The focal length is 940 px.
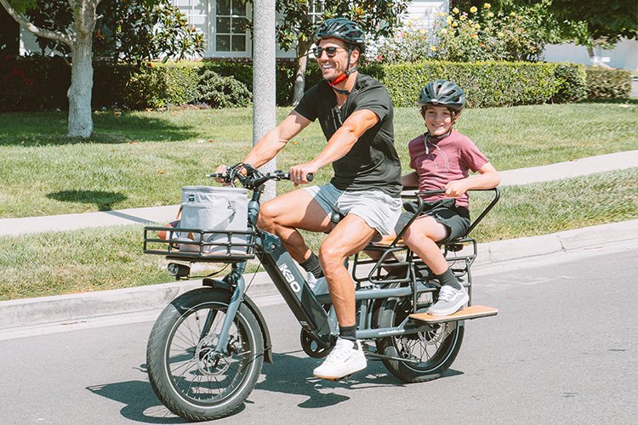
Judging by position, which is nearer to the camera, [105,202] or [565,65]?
[105,202]

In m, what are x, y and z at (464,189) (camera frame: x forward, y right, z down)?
(5.41, 0.84, -0.14)

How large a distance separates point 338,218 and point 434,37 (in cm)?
2053

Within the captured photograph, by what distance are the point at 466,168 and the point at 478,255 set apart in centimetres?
338

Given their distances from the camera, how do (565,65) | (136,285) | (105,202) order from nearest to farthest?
(136,285), (105,202), (565,65)

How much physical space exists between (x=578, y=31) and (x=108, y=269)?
1377 inches

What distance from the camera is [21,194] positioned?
1126cm

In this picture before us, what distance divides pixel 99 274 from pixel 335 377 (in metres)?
3.47

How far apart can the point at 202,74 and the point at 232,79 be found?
689 millimetres

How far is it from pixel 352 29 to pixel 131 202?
656cm

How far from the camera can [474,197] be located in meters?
11.6

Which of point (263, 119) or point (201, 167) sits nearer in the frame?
point (263, 119)

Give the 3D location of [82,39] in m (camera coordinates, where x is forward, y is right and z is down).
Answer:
(15.91, -4.03, -2.94)

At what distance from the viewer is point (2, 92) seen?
63.9ft

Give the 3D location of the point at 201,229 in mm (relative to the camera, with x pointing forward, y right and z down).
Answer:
(4602, -580, 82)

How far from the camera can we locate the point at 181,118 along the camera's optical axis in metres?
19.1

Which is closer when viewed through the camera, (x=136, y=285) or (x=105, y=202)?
(x=136, y=285)

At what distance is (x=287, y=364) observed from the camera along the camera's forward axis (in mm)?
6141

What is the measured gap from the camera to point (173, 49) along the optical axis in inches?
739

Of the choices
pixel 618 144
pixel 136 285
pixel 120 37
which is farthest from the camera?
pixel 120 37

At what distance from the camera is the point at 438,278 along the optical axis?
5656 mm

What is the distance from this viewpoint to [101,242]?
879 centimetres

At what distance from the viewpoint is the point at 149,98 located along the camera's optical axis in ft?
68.2
